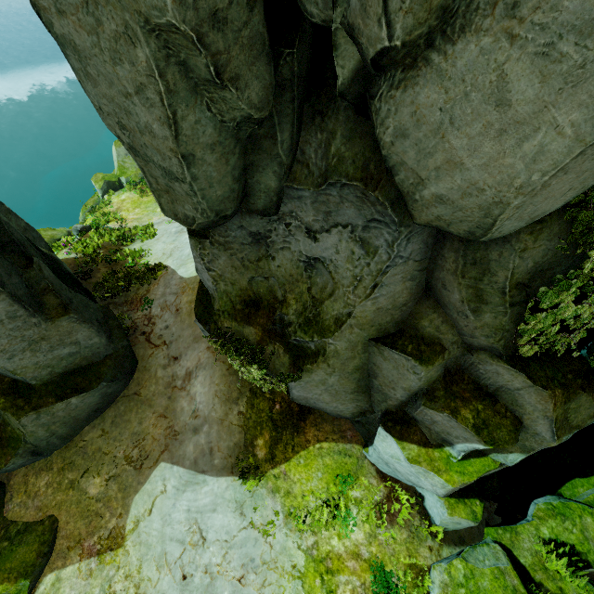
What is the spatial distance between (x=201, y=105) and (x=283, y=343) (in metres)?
4.66

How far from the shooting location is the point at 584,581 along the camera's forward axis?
6684 mm

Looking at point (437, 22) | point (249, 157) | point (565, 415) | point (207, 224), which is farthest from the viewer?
point (565, 415)

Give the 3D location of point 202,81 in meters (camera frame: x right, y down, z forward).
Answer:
(-0.90, -2.06, 2.84)

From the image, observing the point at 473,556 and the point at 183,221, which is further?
the point at 473,556

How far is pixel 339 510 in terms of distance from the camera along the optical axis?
25.4ft

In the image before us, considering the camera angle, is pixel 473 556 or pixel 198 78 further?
pixel 473 556

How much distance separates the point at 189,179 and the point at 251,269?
2807 mm

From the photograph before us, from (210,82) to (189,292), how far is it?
9.04 meters

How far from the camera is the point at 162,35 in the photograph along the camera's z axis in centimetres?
243

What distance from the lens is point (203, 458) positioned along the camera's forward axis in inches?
356

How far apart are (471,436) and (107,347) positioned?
409 inches

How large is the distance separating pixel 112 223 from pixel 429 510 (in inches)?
792

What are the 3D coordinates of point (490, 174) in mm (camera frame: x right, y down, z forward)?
(1928, -1216, 2959)

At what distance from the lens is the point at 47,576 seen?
7.84m

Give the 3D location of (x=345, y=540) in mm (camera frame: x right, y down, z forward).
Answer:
(1245, 6226, 7590)

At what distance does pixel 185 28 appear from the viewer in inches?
87.5

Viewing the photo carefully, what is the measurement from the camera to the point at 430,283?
5.32m

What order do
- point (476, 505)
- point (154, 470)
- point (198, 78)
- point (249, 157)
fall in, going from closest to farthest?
point (198, 78)
point (249, 157)
point (476, 505)
point (154, 470)

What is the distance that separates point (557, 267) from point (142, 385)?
11.5m

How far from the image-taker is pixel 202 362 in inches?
372

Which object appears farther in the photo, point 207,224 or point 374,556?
point 374,556

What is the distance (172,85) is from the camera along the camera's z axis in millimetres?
2799
